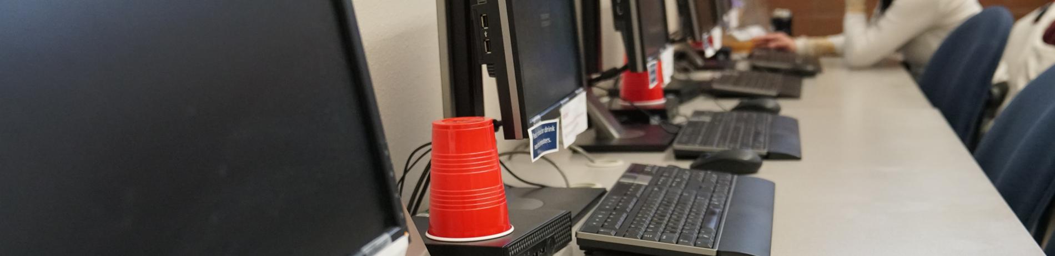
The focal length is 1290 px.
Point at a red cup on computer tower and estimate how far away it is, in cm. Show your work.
Location: (466, 182)
Edge pixels: (462, 117), (470, 240)
Size in the image = √((470 - 462)² + (240 - 117)²) = 123 px
Real size ≈ 12.1 cm
Distance = focal length · real size / size in the image = 1290 · 12.1 / 123 = 126.9 cm
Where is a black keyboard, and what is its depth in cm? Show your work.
Location: (664, 206)
Edge pixels: (590, 215), (728, 198)
Size in the image = √((728 - 590)² + (215 - 198)²) = 139 px
Real size ≈ 15.6 cm
Distance = focal length · real size / size in the image = 1290 · 15.6 / 139 = 144.8 cm
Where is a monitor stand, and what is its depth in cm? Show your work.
Location: (621, 132)
Edge pixels: (582, 132), (670, 143)
Size in the image = √((670 - 582)² + (143 - 132)²) = 89 px
Real size ≈ 13.0 cm
Distance = focal length · real size / size in the image = 1290 · 13.0 / 89 = 188.4 cm
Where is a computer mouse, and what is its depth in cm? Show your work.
Location: (729, 161)
Edge pixels: (689, 165), (760, 161)
Size in the image = √((760 - 689)² + (165 - 161)²) = 71 px
Real size ≈ 9.5 cm
Distance = focal length · real size / size in the image = 1290 · 9.5 / 71 = 172.6 cm
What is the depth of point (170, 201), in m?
0.965
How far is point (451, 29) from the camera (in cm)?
143.7
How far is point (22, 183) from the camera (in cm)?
90.1
